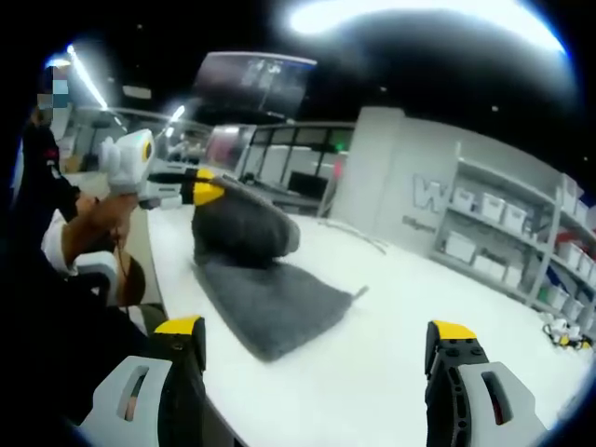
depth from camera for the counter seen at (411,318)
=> roughly 13.4 inches
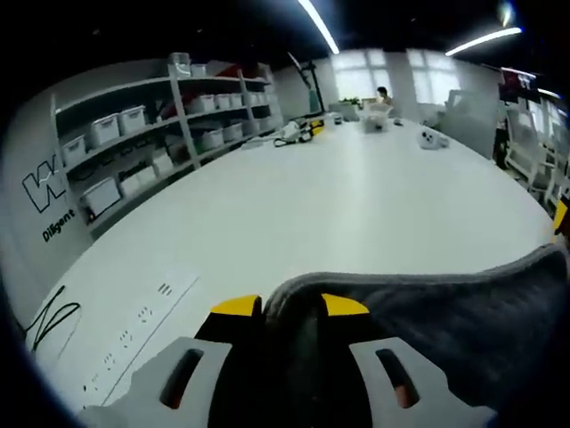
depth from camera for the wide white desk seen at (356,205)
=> roughly 10.0 inches
